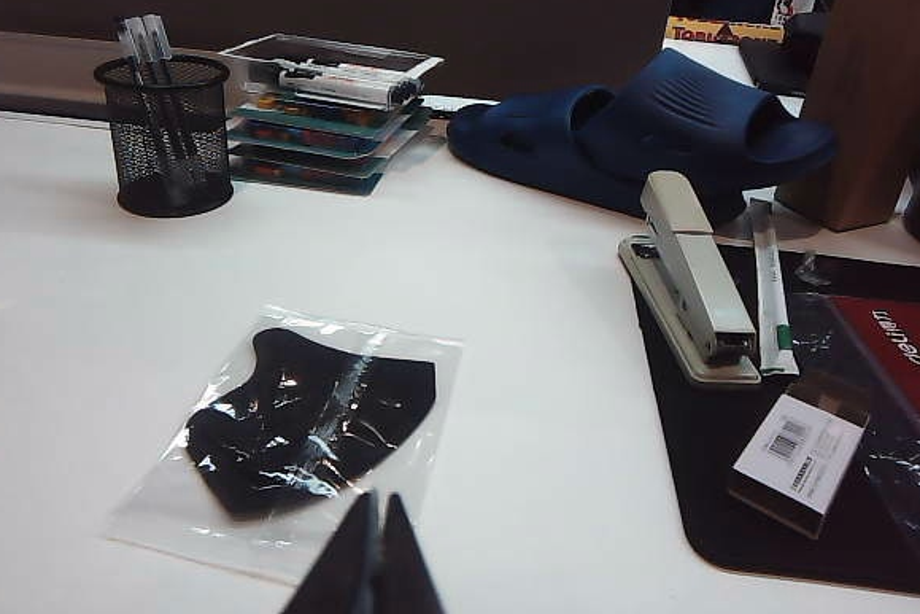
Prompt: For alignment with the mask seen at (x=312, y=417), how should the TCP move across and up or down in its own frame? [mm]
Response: 59 to the left, 177 down

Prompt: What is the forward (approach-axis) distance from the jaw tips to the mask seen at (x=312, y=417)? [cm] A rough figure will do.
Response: 19

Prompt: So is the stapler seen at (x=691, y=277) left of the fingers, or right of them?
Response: right

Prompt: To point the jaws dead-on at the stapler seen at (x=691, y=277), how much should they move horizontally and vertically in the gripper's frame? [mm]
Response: 141 to the right, 152 down

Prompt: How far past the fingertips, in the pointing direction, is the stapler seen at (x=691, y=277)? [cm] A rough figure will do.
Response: 27

